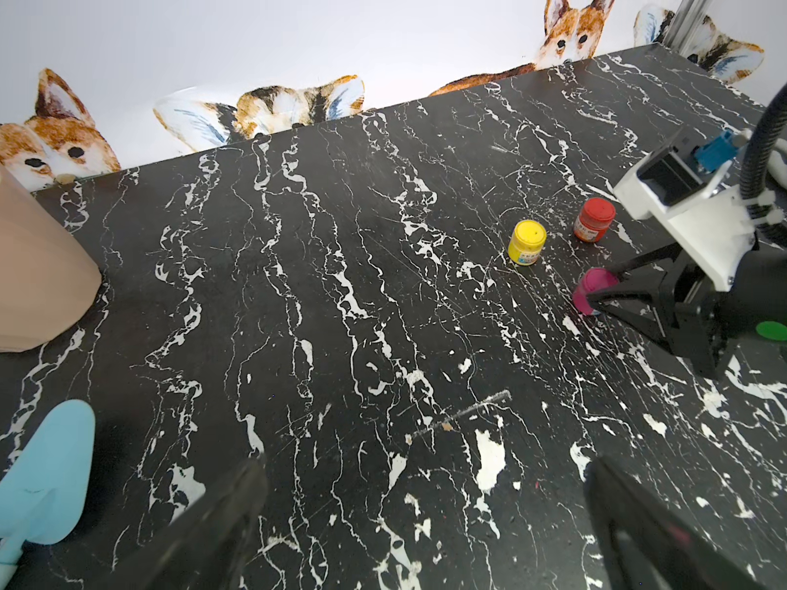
### Move the jaws to point at the blue scoop: how far each way? Roughly is fine. Spell it out.
left by two hundred seventy-eight millimetres, down by one hundred forty-six millimetres

### how much do we shift the wrist sideways to center the fingers on the pink paint jar at (597, 279)
Roughly is fine. Spell it out.
right by one hundred fifty-six millimetres

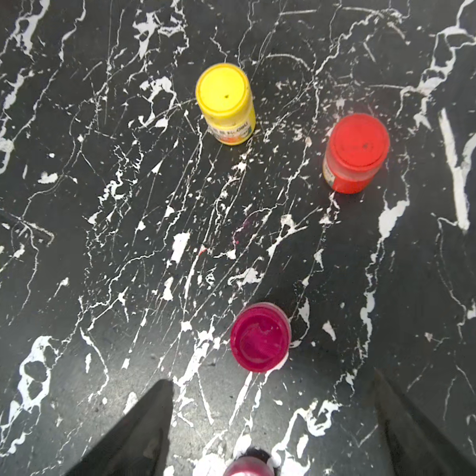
### Move the jaws to point at the small yellow paint jar: how far each way? Roughly is fine. Spell it out.
left by thirty-two millimetres, up by ninety-two millimetres

### how much do we shift the wrist sideways to center the fingers on the lid at (358, 142)
Roughly is fine. Spell it out.
right by forty-five millimetres

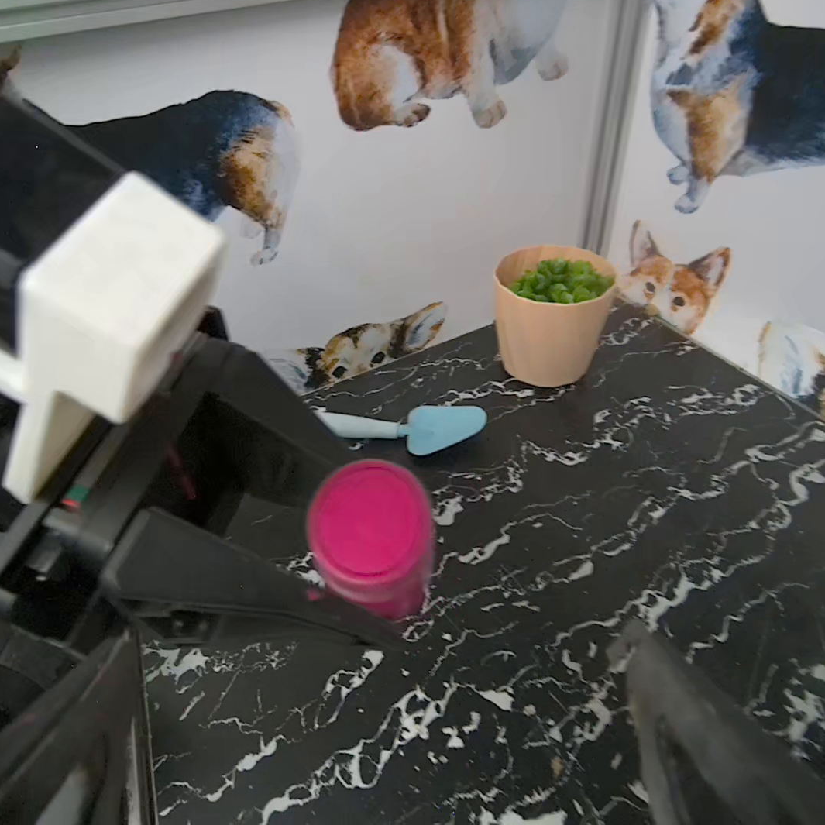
### Move the jaws to point at the pink paint jar: how far each way? Roughly is fine. Spell it out.
left by four millimetres, up by one millimetre

